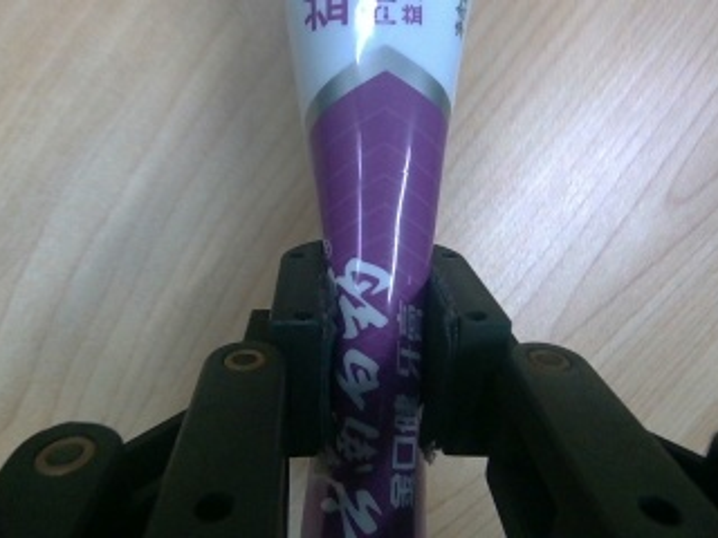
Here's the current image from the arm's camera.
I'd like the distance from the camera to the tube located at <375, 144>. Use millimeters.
84mm

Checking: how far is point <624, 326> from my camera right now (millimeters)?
141mm

